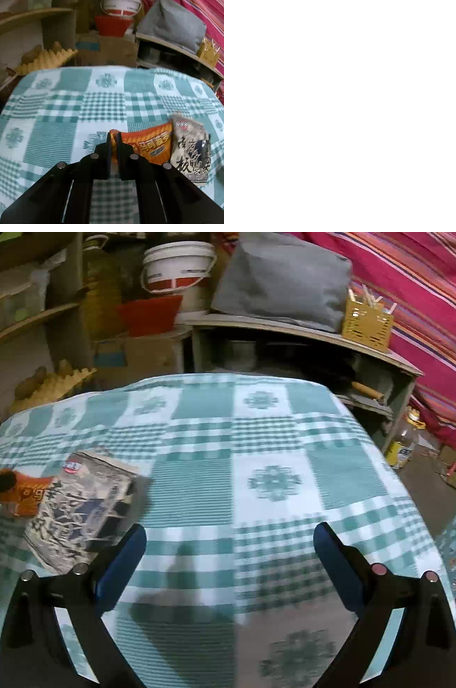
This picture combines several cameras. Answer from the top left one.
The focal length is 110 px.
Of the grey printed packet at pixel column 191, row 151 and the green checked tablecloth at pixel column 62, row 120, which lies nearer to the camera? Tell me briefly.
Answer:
The grey printed packet, it seems.
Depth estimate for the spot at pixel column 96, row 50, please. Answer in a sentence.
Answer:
I'd say 51.9 cm.
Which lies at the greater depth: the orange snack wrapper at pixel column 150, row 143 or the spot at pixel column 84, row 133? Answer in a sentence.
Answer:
The farther one is the spot at pixel column 84, row 133.
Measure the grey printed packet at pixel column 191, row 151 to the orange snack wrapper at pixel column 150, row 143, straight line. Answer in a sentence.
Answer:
They're about 6.6 cm apart.
